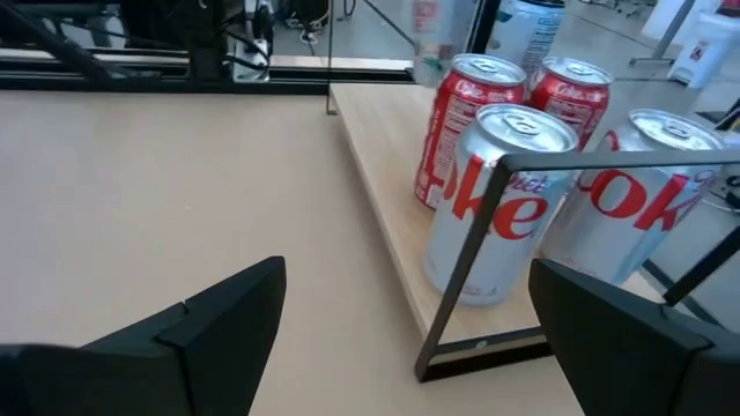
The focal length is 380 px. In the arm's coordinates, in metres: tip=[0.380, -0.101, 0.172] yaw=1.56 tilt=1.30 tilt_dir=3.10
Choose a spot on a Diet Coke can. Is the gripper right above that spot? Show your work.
Diet Coke can: at (518, 237)
Going straight down, the gripper lands: below the image
Offset right in the image ≈ 0.075 m
Offset up in the image ≈ 0.084 m
Image right, in the arm's axes = (cos(yaw), sin(yaw)) = (cos(1.56), sin(1.56)) = (0.011, 1.000)
Image up, in the arm's axes = (-sin(yaw), cos(yaw)) = (-1.000, 0.011)
Move = offset right × image right + offset up × image up = 0.075 × (0.011, 1.000) + 0.084 × (-1.000, 0.011) = (-0.083, 0.076) m
Target = tip + move = (0.380, -0.101) + (-0.083, 0.076) = (0.297, -0.025) m
Distance to move = √((-0.083)² + 0.076²) = 0.113 m
Lined up (within 0.02 m)? 0.113 ≥ 0.02, so no
